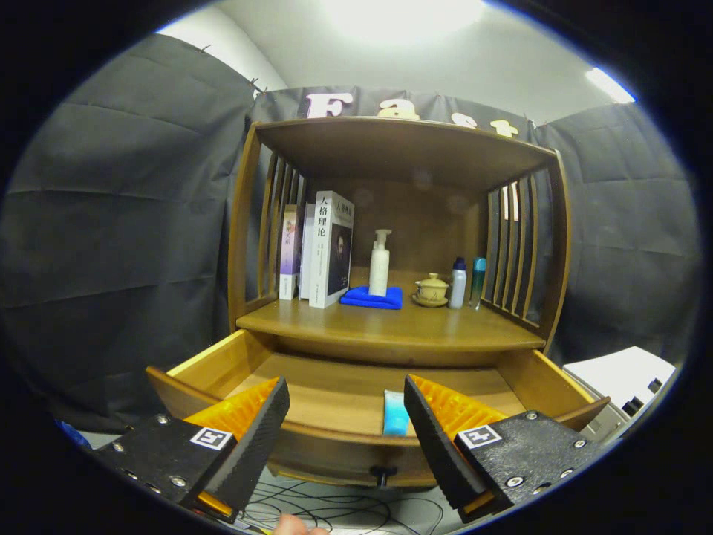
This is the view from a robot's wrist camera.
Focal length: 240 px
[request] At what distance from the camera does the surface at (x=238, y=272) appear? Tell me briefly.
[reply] Roughly 34.8 centimetres.
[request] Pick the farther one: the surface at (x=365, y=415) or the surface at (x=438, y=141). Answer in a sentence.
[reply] The surface at (x=438, y=141) is further away.
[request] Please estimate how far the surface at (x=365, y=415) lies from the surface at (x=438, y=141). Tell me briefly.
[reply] Approximately 51.5 centimetres.
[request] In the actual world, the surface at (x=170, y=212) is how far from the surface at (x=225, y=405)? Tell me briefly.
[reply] 94.5 centimetres
